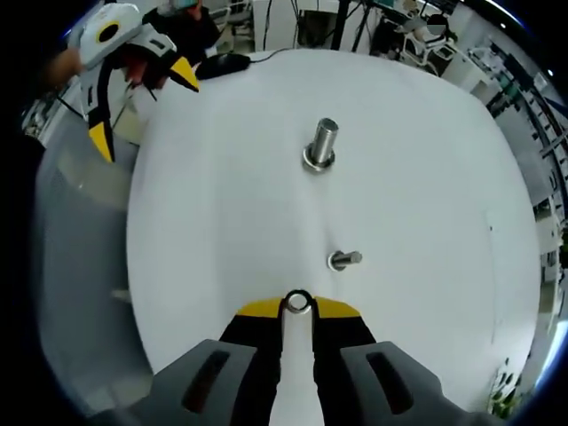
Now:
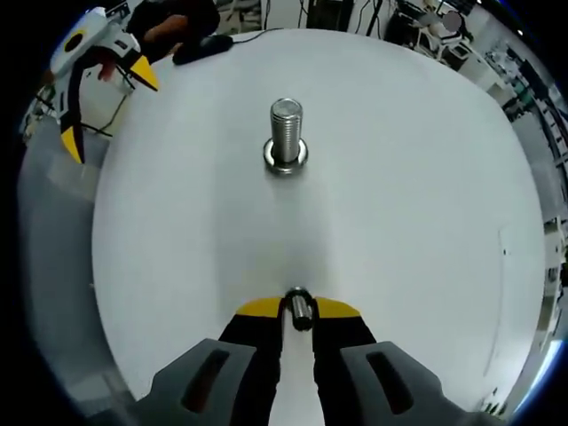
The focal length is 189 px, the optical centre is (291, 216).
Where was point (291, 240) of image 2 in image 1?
[327, 220]
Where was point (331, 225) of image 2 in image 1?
[353, 207]
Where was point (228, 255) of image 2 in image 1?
[279, 234]
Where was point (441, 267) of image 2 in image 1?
[436, 237]
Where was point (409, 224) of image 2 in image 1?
[408, 205]
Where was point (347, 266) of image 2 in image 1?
[368, 236]
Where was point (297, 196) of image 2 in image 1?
[327, 188]
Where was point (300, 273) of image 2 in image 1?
[336, 243]
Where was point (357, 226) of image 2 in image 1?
[371, 207]
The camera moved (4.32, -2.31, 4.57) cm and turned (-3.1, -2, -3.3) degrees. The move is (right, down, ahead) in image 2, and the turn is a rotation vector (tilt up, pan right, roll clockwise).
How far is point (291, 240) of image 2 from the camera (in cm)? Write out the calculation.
In image 1: (327, 220)
Lens distortion: small
Corrected for the turn = (327, 220) rotated by (3.1, 2, 3.3) degrees = (334, 212)
Disparity in x = 334 - 291 = 43 px
Pixels from centre = 334 - 291 = 43 px
Depth = (focal length × move right - pixels from centre × move ahead) / disparity = (189 × 4.32 - 43 × 4.57) / 43 = (816.48 - 196.51) / 43 = 619.97 / 43 = 14.4 cm
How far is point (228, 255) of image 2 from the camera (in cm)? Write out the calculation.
In image 1: (279, 234)
Lens distortion: small
Corrected for the turn = (279, 234) rotated by (3.1, 2, 3.3) degrees = (285, 223)
Disparity in x = 285 - 228 = 57 px
Pixels from centre = 285 - 291 = -6 px
Depth = (focal length × move right - pixels from centre × move ahead) / disparity = (189 × 4.32 - (-6) × 4.57) / 57 = (816.48 - (-27.42)) / 57 = 843.9 / 57 = 14.8 cm
